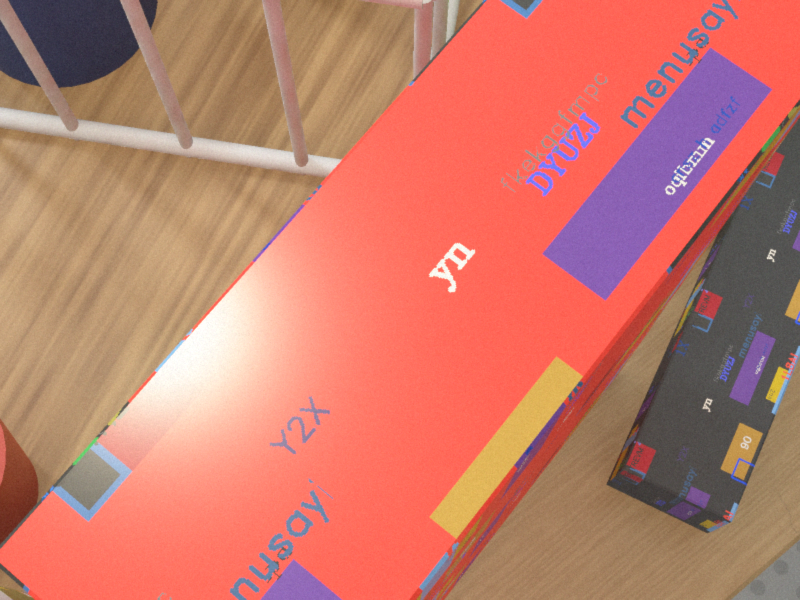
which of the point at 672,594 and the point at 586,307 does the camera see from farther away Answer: point at 672,594
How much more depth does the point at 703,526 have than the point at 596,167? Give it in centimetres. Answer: 26.3
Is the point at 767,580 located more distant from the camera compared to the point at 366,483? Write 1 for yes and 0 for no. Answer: 1
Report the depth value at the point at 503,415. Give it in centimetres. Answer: 21.1
